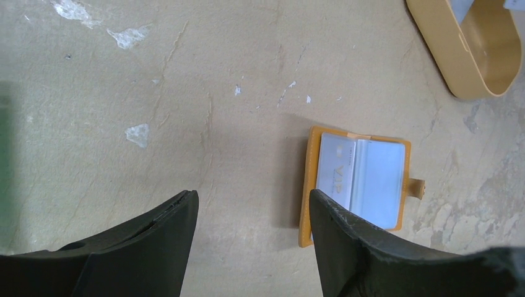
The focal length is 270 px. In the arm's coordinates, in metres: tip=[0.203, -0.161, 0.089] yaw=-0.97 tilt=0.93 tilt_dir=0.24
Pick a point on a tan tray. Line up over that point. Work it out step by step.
Tan tray: at (476, 74)
Spot straight below the gripper: (215, 182)
Error right in the picture ≈ 0.285 m
Error up in the picture ≈ 0.114 m
Picture right, in the arm's axes = (cos(yaw), sin(yaw)) = (cos(-0.97), sin(-0.97)) = (0.565, -0.825)
Picture up, in the arm's axes = (-sin(yaw), cos(yaw)) = (0.825, 0.565)
Move = error right × picture right + error up × picture up = 0.285 × (0.565, -0.825) + 0.114 × (0.825, 0.565) = (0.255, -0.171) m
Target = tip + move = (0.203, -0.161) + (0.255, -0.171) = (0.458, -0.332) m
Distance to move = √(0.255² + (-0.171)²) = 0.307 m
Already lined up (within 0.02 m)? 0.307 ≥ 0.02, so no
